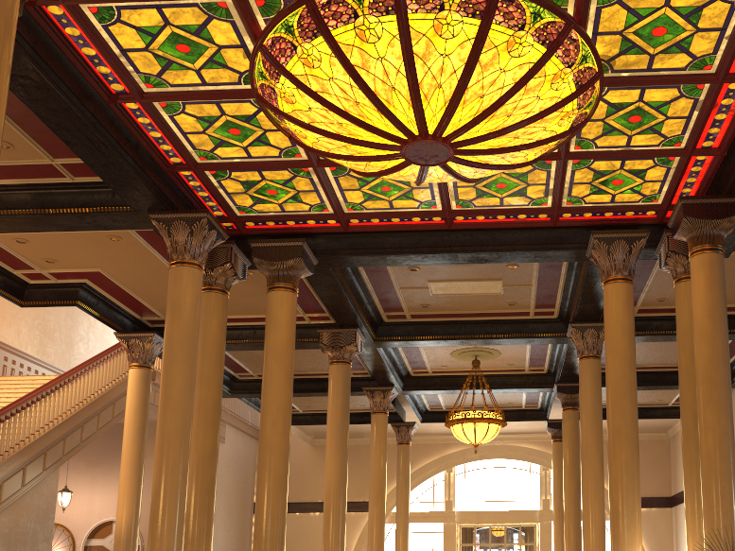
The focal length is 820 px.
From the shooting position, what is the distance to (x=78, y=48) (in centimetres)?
728

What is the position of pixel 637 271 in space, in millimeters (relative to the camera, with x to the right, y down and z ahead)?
(3760, -81, 11305)

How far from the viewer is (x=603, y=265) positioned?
940cm

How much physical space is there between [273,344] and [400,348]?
588cm

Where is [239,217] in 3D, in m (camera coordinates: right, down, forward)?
(-1.47, -0.63, 10.11)

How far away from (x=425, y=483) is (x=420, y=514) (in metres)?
0.99

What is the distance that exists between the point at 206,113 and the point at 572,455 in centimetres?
1077

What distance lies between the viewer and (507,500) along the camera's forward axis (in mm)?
24009

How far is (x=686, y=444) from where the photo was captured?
8533mm

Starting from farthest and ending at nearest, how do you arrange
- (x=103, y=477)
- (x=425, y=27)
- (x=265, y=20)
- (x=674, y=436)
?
(x=674, y=436) > (x=103, y=477) > (x=265, y=20) > (x=425, y=27)

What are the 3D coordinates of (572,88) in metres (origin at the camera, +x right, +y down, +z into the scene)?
(1.66, -1.52, 6.89)

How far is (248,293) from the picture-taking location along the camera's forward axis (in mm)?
12714

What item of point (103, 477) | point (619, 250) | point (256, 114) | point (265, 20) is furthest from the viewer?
point (103, 477)

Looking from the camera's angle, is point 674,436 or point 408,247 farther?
point 674,436

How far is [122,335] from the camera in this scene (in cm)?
1367

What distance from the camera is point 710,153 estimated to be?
8110mm

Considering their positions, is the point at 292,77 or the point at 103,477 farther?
the point at 103,477

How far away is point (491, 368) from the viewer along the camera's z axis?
16532mm

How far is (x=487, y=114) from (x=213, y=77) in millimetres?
2381

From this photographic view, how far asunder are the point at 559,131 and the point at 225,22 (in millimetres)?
2881

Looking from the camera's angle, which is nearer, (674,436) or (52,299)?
(52,299)

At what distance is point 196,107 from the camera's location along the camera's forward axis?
7.98 m

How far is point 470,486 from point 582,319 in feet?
43.4
